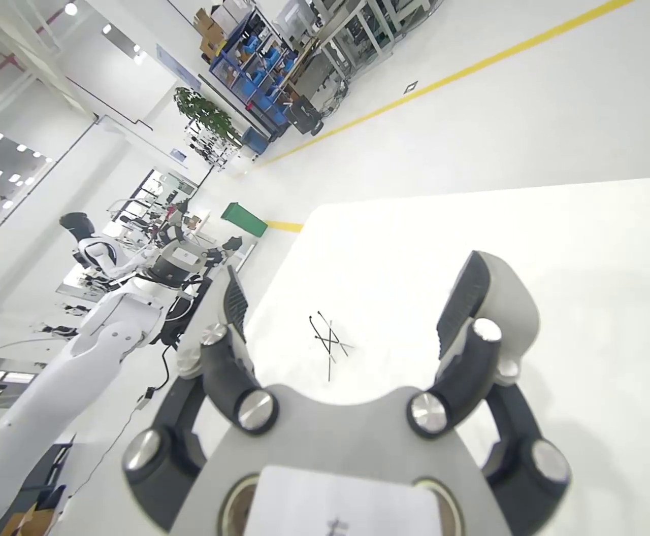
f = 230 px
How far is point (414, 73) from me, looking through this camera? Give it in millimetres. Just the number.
2316

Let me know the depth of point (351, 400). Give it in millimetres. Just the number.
338

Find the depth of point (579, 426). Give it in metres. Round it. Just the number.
0.19

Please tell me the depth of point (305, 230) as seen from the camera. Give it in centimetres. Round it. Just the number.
72

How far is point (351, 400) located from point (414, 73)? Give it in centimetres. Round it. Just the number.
293

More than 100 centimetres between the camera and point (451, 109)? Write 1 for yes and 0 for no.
1

